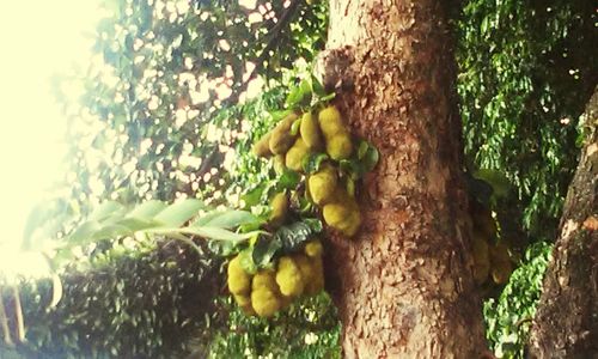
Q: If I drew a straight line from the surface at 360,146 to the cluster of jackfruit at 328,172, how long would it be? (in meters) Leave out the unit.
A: 0.15
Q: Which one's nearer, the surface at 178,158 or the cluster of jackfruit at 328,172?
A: cluster of jackfruit at 328,172
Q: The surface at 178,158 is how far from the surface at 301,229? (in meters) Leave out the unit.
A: 1.27
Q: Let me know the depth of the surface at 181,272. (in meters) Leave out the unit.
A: 5.24
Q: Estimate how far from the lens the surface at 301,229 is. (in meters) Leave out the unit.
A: 4.85
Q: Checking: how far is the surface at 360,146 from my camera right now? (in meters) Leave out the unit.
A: 4.87
